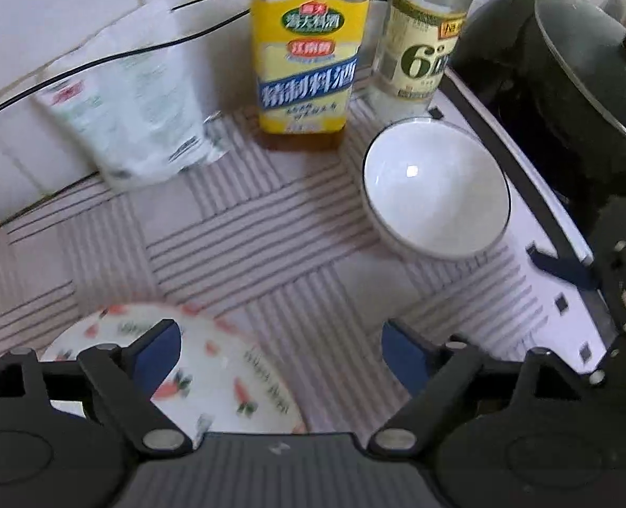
Q1. What's the camera's distance to the spot at pixel <71, 152> (cm)? Return JSON.
A1. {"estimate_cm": 29.4}

Q2. From where the camera stands, is the spot at pixel <477, 102> or the spot at pixel <33, 195> closer? Return JSON.
A2. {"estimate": "spot at pixel <33, 195>"}

Q3. Find the depth of the spot at pixel <265, 142>. Report lengths in cm. Return JSON.
A3. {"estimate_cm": 33.5}

Q4. distance camera the spot at pixel <367, 333>
Report lengths in cm. Return JSON.
A4. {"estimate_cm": 29.9}

Q5. The spot at pixel <22, 282> is how far from the spot at pixel <265, 142> (cm)? Return JSON.
A5. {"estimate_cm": 25.8}

